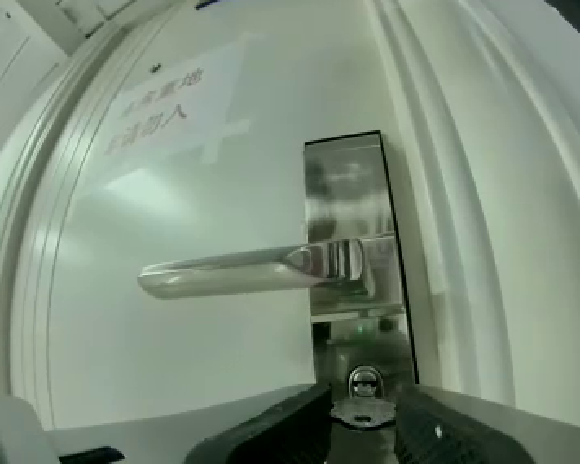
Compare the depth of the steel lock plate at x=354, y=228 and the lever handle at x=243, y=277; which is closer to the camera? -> lever handle
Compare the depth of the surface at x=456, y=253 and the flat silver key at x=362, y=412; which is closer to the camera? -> flat silver key at x=362, y=412
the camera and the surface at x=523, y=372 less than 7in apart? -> Yes.
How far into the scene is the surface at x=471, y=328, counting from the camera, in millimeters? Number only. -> 103
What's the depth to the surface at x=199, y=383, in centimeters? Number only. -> 18.4
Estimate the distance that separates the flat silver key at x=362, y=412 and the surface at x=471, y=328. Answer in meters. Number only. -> 0.076
